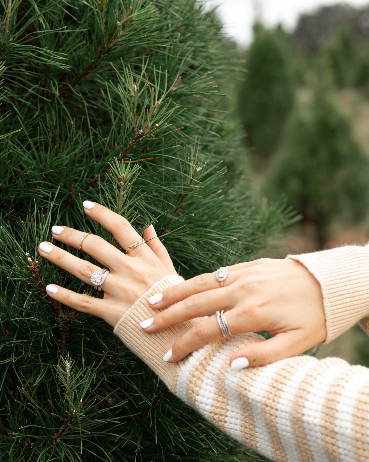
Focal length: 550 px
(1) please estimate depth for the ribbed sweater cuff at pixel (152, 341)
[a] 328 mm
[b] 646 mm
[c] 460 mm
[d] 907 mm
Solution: c
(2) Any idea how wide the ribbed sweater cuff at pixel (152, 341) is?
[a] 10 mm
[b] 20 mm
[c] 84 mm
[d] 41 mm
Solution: c
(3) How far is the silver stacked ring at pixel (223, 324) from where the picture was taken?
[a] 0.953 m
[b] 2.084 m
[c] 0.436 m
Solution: c
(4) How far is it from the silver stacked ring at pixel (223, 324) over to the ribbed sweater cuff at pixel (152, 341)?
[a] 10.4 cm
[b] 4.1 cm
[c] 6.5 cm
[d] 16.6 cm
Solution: c
